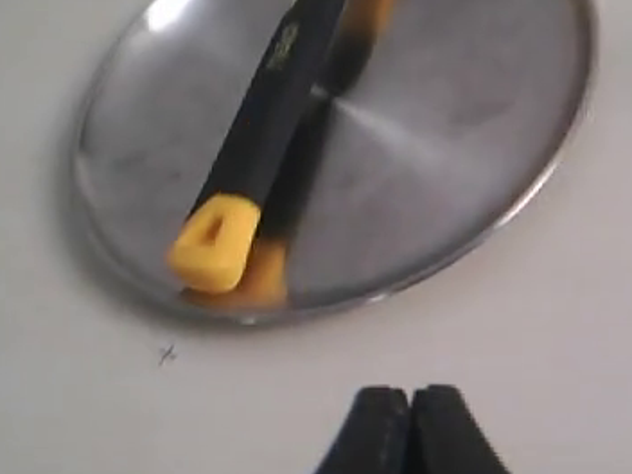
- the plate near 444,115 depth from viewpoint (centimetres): 41.1
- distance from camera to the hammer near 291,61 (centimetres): 41.3
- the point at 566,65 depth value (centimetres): 39.2
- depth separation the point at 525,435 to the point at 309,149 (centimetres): 10.8
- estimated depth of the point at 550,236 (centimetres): 36.5
